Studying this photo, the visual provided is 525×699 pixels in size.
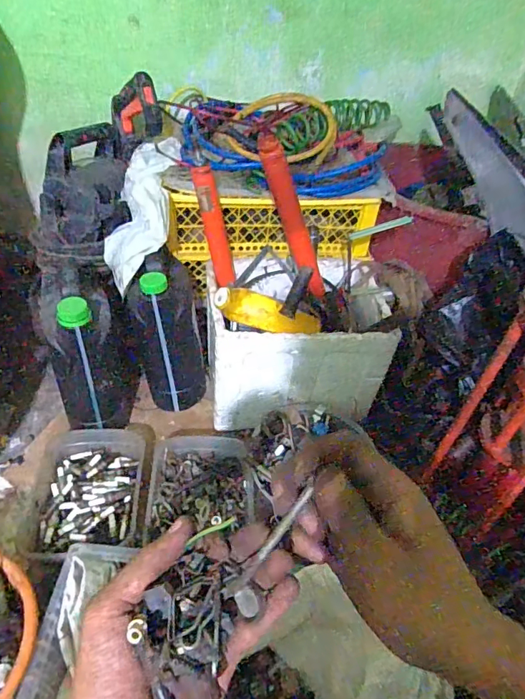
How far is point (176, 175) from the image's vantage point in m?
0.888

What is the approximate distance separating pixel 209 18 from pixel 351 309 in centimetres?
64.6

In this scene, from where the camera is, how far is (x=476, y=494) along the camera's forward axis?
80.4 cm

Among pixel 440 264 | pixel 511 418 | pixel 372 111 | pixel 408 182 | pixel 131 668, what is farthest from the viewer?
pixel 408 182

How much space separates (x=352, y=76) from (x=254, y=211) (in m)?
0.426

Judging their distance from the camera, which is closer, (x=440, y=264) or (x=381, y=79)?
(x=440, y=264)

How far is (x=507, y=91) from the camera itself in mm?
1056

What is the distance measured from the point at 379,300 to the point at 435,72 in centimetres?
55.7

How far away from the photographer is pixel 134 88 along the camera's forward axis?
87.5cm

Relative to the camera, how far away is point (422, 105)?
3.576 ft

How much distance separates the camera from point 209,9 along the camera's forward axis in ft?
3.059

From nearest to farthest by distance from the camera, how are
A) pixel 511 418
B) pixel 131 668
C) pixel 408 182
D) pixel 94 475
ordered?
pixel 131 668, pixel 511 418, pixel 94 475, pixel 408 182

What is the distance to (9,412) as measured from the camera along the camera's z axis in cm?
91.8

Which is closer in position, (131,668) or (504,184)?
(131,668)

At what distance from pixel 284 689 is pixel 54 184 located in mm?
877

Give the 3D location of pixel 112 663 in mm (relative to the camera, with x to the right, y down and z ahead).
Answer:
(-70, 147, 220)

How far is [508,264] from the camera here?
30.88 inches

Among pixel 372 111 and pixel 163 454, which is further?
pixel 372 111

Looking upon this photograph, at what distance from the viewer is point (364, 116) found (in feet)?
3.413

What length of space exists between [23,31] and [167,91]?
11.23 inches

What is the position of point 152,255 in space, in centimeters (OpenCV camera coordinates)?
(-19.0, -16.3, 81.8)

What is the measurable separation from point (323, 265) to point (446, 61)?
527 millimetres

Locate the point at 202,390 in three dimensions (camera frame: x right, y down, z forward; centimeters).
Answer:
(-12.7, 8.7, 100.2)
